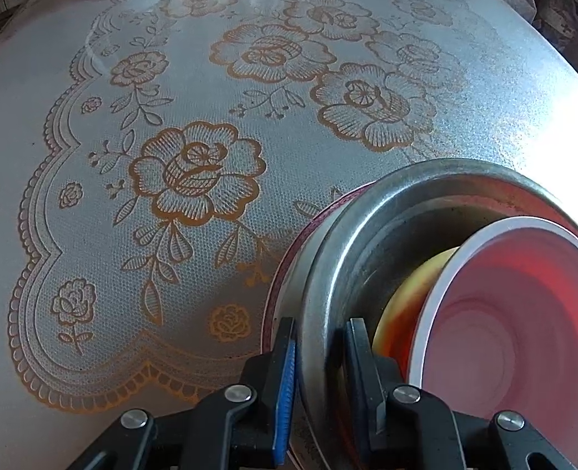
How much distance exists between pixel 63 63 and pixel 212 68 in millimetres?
180

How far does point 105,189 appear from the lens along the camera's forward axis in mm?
206

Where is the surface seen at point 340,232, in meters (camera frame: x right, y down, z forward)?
(0.019, -0.001, 0.124)

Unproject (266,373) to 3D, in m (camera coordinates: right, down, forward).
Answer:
(-0.007, 0.037, 0.088)

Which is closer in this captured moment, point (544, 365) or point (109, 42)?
point (544, 365)

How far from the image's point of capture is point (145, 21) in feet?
1.005

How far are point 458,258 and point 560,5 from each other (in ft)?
9.099

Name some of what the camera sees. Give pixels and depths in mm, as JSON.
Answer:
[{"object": "metal bowl", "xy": [340, 294], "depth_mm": 117}, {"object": "desk", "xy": [46, 271], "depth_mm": 176}]

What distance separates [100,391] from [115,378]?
0.013 meters

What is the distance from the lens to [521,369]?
13.3 cm

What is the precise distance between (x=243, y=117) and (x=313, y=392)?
20.5 cm

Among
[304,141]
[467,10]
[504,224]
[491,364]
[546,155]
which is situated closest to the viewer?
[504,224]

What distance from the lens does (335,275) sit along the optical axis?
0.379ft

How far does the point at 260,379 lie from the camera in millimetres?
86

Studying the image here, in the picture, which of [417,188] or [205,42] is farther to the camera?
[205,42]

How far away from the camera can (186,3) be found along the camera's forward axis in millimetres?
329

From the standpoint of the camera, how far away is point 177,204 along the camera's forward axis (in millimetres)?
205

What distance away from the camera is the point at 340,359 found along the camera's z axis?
106 millimetres
